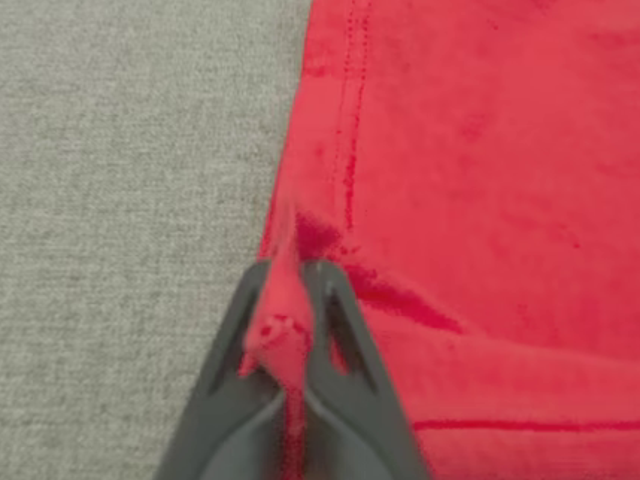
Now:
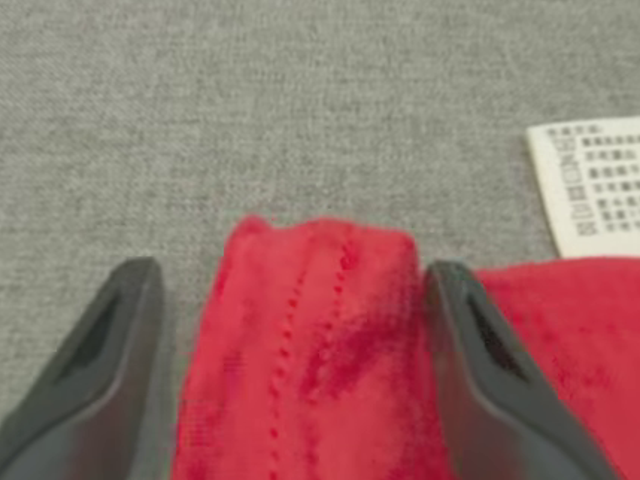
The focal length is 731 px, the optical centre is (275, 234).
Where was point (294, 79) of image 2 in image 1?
[183, 61]
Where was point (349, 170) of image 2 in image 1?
[212, 107]
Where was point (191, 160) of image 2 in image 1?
[113, 104]
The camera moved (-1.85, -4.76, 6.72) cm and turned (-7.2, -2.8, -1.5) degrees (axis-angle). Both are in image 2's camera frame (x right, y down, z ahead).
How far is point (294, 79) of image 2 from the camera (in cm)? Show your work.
Match in image 1: (183, 61)
Lens distortion: small
Without the rotation = (183, 61) rotated by (7.2, 2.8, 1.5) degrees = (222, -40)
Parallax in y = -40 - 79 = -119 px
Pixels from centre = -40 - 234 = -274 px
Depth = (focal length * move down - pixels from centre * move ahead) / parallax = (731 * (-4.76) - (-274) * 6.72) / (-119) = (-3479.56 - (-1841.28)) / (-119) = -1638.28 / (-119) = 13.8 cm
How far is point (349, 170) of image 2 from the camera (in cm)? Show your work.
Match in image 1: (212, 107)
Lens distortion: small
Without the rotation = (212, 107) rotated by (7.2, 2.8, 1.5) degrees = (251, 9)
Parallax in y = 9 - 170 = -161 px
Pixels from centre = 9 - 234 = -225 px
Depth = (focal length * move down - pixels from centre * move ahead) / parallax = (731 * (-4.76) - (-225) * 6.72) / (-161) = (-3479.56 - (-1512)) / (-161) = -1967.56 / (-161) = 12.2 cm
